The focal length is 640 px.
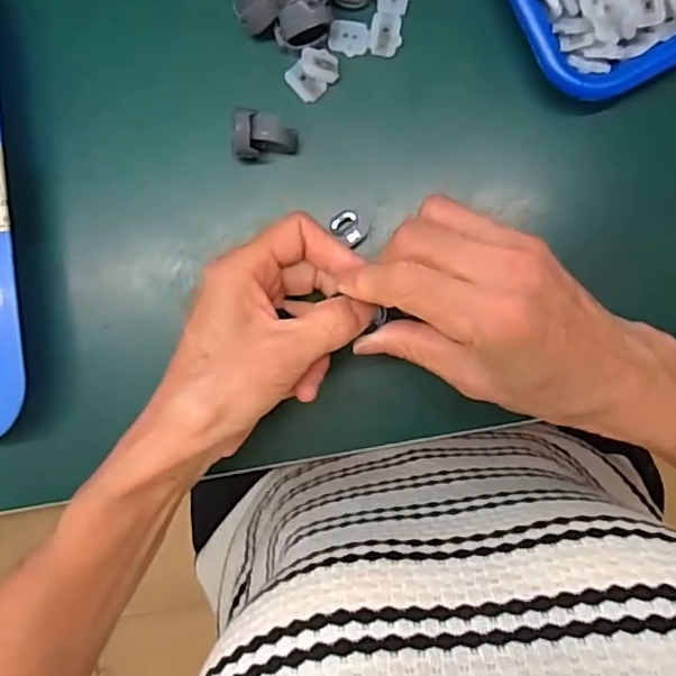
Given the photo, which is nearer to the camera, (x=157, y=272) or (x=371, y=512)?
(x=371, y=512)

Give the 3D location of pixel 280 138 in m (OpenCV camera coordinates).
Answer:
(-0.031, -0.106, 0.338)

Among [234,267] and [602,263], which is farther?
[602,263]

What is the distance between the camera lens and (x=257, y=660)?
9.46 inches

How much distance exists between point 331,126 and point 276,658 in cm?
26.8

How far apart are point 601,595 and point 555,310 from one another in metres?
0.107

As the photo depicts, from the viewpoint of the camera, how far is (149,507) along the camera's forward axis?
11.09 inches

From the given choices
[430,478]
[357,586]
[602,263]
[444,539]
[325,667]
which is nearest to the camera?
[325,667]

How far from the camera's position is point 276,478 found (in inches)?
17.64

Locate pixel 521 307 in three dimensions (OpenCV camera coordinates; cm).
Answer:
(6.9, -1.2, 23.9)

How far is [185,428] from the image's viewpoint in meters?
0.262

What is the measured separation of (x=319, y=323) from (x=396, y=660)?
0.132 metres

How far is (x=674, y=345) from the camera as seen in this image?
11.16 inches

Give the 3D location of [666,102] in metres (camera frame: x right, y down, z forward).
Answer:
(0.184, -0.132, 0.356)

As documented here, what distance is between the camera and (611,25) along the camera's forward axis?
12.33 inches

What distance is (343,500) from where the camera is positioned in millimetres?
351

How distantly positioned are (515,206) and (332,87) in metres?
0.121

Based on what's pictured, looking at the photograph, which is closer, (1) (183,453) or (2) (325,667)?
(2) (325,667)

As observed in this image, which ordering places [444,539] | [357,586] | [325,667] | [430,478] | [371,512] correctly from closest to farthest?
[325,667]
[357,586]
[444,539]
[371,512]
[430,478]

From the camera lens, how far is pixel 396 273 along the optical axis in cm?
25.5

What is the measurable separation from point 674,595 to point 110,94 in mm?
371

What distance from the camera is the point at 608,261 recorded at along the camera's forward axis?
39.5 cm

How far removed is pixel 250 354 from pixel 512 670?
0.151 m
